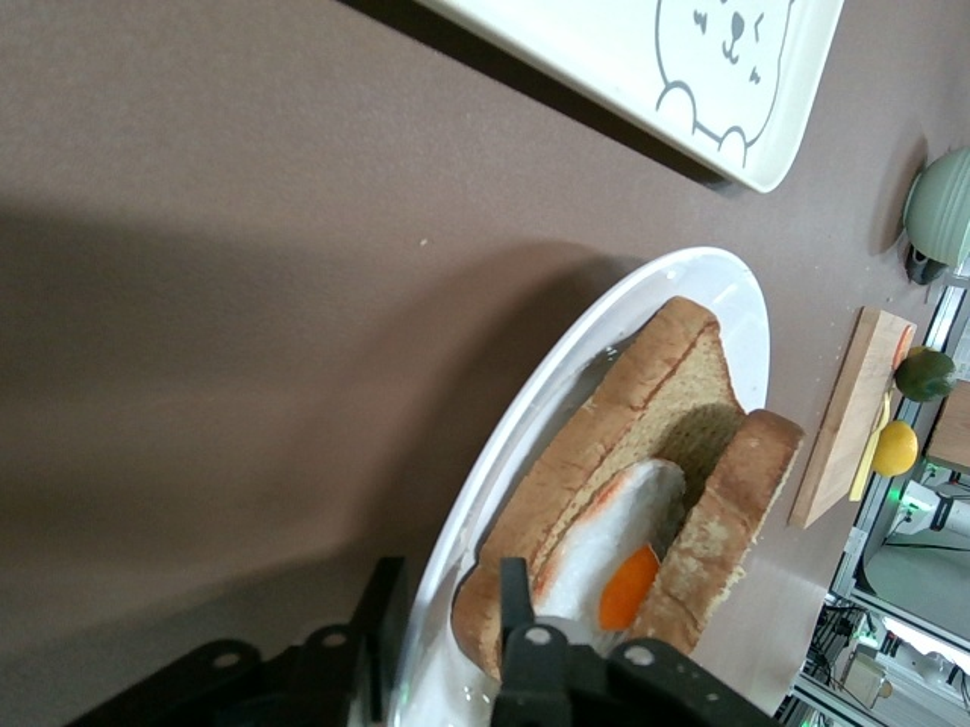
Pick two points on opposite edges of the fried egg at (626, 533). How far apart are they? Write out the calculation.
True span ≈ 6.4 cm
Endpoints: (570, 621), (672, 464)
Apparent span = sqrt((672 - 570)^2 + (621 - 464)^2) = 187 px
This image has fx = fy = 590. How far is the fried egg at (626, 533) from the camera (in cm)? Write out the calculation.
Distance = focal length * true span / apparent span = 590 * 6.4 / 187 = 20.2 cm
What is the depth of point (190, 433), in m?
0.113
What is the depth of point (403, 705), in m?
0.133
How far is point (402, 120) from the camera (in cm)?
12.8
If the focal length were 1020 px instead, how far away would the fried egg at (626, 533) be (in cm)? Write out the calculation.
Distance = focal length * true span / apparent span = 1020 * 6.4 / 187 = 34.9 cm
